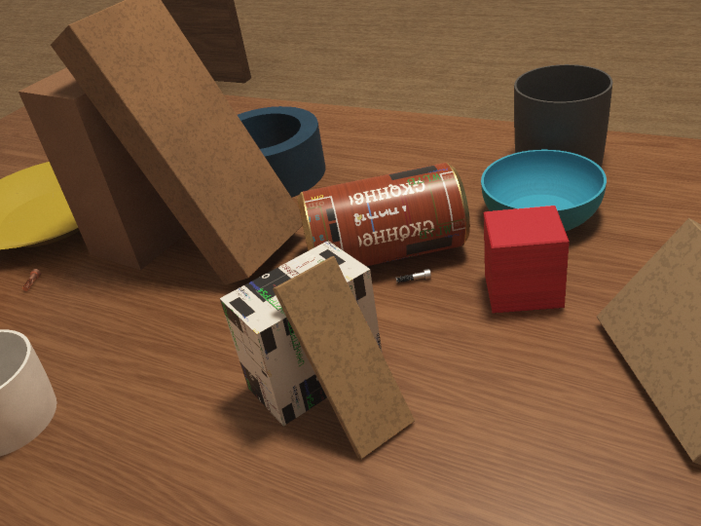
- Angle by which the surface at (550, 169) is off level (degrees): 69
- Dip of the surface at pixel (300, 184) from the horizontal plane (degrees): 90
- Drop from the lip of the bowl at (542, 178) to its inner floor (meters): 0.03
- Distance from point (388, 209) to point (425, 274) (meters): 0.06
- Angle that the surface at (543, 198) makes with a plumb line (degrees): 87
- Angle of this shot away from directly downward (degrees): 54
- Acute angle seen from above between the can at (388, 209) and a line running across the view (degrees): 10
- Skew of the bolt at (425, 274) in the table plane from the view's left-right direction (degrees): 8
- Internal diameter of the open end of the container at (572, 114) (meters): 0.08
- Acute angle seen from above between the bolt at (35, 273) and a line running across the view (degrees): 87
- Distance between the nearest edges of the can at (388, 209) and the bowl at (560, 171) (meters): 0.02
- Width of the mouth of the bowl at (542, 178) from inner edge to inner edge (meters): 0.09
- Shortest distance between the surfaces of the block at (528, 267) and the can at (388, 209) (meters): 0.02
